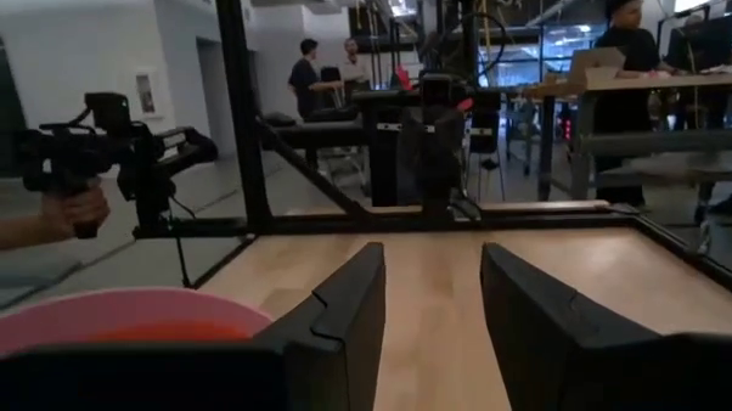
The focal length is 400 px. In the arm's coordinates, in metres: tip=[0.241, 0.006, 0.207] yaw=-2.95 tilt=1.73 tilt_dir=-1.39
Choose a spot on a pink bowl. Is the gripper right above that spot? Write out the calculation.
Pink bowl: at (77, 317)
Where the gripper would land: below the picture
Gap right in the picture ≈ -0.188 m
Gap up in the picture ≈ 0.096 m
Picture right, in the arm's axes = (cos(yaw), sin(yaw)) = (cos(-2.95), sin(-2.95)) = (-0.982, -0.190)
Picture up, in the arm's axes = (-sin(yaw), cos(yaw)) = (0.190, -0.982)
Move = gap right × picture right + gap up × picture up = -0.188 × (-0.982, -0.190) + 0.096 × (0.190, -0.982) = (0.203, -0.059) m
New position = tip + move = (0.241, 0.006) + (0.203, -0.059) = (0.444, -0.053) m
Length of the move = √(0.203² + (-0.059)²) = 0.211 m
Lined up (within 0.02 m)? 0.211 ≥ 0.02, so no
